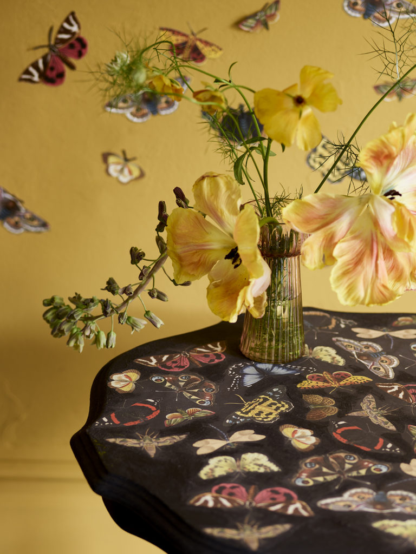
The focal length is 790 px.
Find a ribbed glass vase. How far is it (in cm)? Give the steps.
Location: (280, 301)
Opposite edges: (271, 362), (285, 225)
Size in the image = √((285 − 271)² + (362 − 225)²) = 138 px
Real size ≈ 13.5 cm
Depth = focal length × real size ÷ size in the image = 790 × 13.5 ÷ 138 = 77.3 cm
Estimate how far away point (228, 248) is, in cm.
72.5
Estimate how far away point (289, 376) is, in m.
0.779
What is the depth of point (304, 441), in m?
0.673
